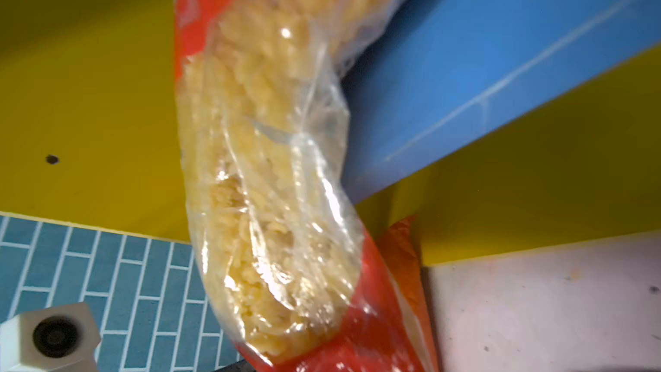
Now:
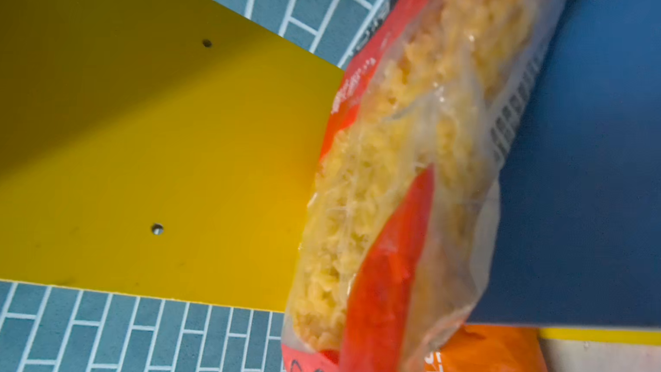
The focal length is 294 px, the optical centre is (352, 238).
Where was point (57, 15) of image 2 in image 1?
out of view
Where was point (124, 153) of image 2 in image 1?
[13, 89]
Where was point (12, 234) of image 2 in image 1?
out of view
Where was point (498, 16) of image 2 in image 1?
out of view
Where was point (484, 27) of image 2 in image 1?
out of view
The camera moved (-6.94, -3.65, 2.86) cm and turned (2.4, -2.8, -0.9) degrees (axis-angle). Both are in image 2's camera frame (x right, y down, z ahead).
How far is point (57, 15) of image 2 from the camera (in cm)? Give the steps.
In image 1: out of view, so can't triangulate
Depth by eye ≈ 16.5 cm
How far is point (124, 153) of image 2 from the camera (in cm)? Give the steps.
In image 1: (13, 89)
Lens distortion: small, but non-square pixels can throw off triangulation
Depth by eye ≈ 16.8 cm
